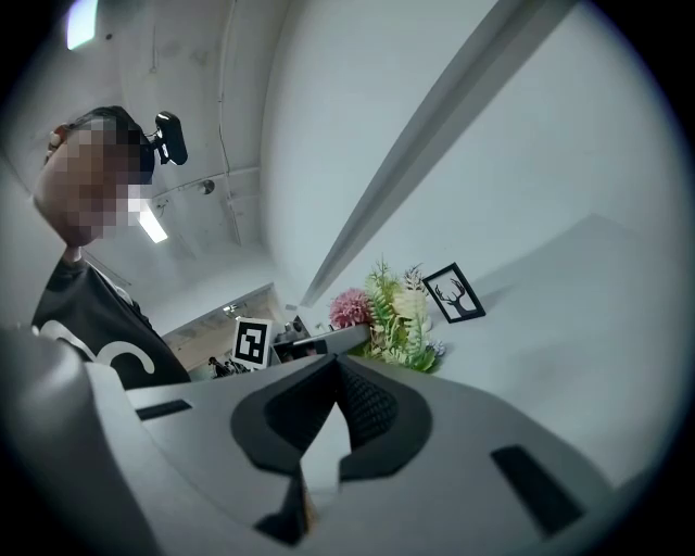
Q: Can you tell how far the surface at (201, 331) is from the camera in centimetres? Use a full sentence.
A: Measured from the camera, the surface at (201, 331) is 423.9 cm away.
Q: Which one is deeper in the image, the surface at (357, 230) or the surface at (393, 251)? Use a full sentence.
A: Of the pair the surface at (393, 251) and the surface at (357, 230), the one farther out is the surface at (357, 230).
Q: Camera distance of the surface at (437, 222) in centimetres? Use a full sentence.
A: The surface at (437, 222) has a depth from the camera of 73.4 cm.
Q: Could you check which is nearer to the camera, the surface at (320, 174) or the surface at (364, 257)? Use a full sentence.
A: Between the surface at (320, 174) and the surface at (364, 257), the one that comes first in depth is the surface at (320, 174).
